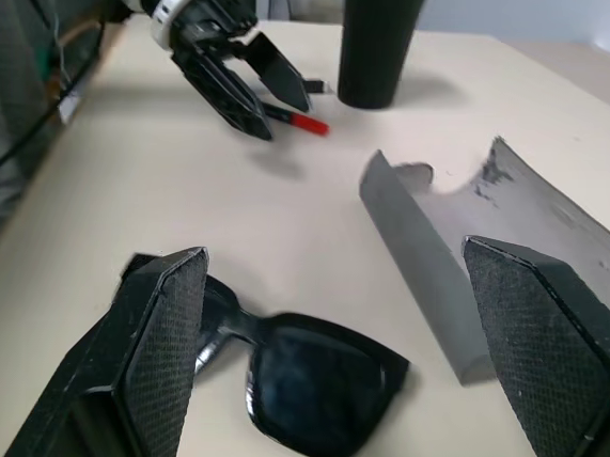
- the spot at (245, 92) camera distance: 30 centimeters.
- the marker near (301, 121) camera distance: 37 centimeters.
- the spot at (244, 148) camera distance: 33 centimeters.
